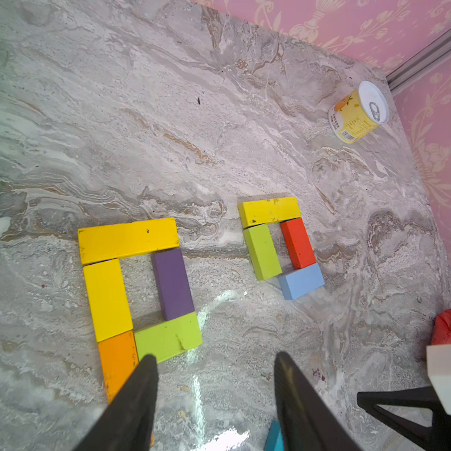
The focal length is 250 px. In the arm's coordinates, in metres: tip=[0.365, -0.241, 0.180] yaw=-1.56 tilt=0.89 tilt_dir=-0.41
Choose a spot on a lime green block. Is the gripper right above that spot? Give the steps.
Lime green block: pixel (173, 337)
Spot straight below the gripper: (139, 334)
Gap right in the picture ≈ 0.031 m
Gap up in the picture ≈ -0.003 m
Picture right, in the arm's axes = (cos(yaw), sin(yaw)) = (cos(-1.56), sin(-1.56)) = (0.011, -1.000)
Picture up, in the arm's axes = (-sin(yaw), cos(yaw)) = (1.000, 0.011)
Move = gap right * picture right + gap up * picture up = 0.031 * (0.011, -1.000) + (-0.003) * (1.000, 0.011) = (-0.003, -0.031) m
New position = tip + move = (0.365, -0.241) + (-0.003, -0.031) = (0.362, -0.272) m
Length of the move = sqrt((-0.003)^2 + (-0.031)^2) = 0.031 m
Lined up (within 0.02 m)? 0.031 >= 0.02, so no
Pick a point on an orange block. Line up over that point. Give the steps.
Orange block: pixel (118, 348)
Spot straight below the gripper: (139, 334)
Gap right in the picture ≈ -0.016 m
Gap up in the picture ≈ -0.010 m
Picture right, in the arm's axes = (cos(yaw), sin(yaw)) = (cos(-1.56), sin(-1.56)) = (0.011, -1.000)
Picture up, in the arm's axes = (-sin(yaw), cos(yaw)) = (1.000, 0.011)
Move = gap right * picture right + gap up * picture up = -0.016 * (0.011, -1.000) + (-0.010) * (1.000, 0.011) = (-0.010, 0.016) m
New position = tip + move = (0.365, -0.241) + (-0.010, 0.016) = (0.355, -0.225) m
Length of the move = sqrt((-0.010)^2 + 0.016^2) = 0.019 m
Lined up already (within 0.02 m)? 0.019 < 0.02, so yes
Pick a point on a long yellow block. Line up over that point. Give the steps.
Long yellow block: pixel (143, 237)
Spot straight below the gripper: (139, 334)
Gap right in the picture ≈ -0.004 m
Gap up in the picture ≈ 0.082 m
Picture right, in the arm's axes = (cos(yaw), sin(yaw)) = (cos(-1.56), sin(-1.56)) = (0.011, -1.000)
Picture up, in the arm's axes = (-sin(yaw), cos(yaw)) = (1.000, 0.011)
Move = gap right * picture right + gap up * picture up = -0.004 * (0.011, -1.000) + 0.082 * (1.000, 0.011) = (0.082, 0.005) m
New position = tip + move = (0.365, -0.241) + (0.082, 0.005) = (0.447, -0.236) m
Length of the move = sqrt(0.082^2 + 0.005^2) = 0.082 m
Lined up already (within 0.02 m)? 0.082 >= 0.02, so no
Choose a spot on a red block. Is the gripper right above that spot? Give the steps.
Red block: pixel (293, 227)
Spot straight below the gripper: (139, 334)
Gap right in the picture ≈ 0.187 m
Gap up in the picture ≈ 0.116 m
Picture right, in the arm's axes = (cos(yaw), sin(yaw)) = (cos(-1.56), sin(-1.56)) = (0.011, -1.000)
Picture up, in the arm's axes = (-sin(yaw), cos(yaw)) = (1.000, 0.011)
Move = gap right * picture right + gap up * picture up = 0.187 * (0.011, -1.000) + 0.116 * (1.000, 0.011) = (0.118, -0.186) m
New position = tip + move = (0.365, -0.241) + (0.118, -0.186) = (0.483, -0.427) m
Length of the move = sqrt(0.118^2 + (-0.186)^2) = 0.220 m
Lined up (within 0.02 m)? 0.220 >= 0.02, so no
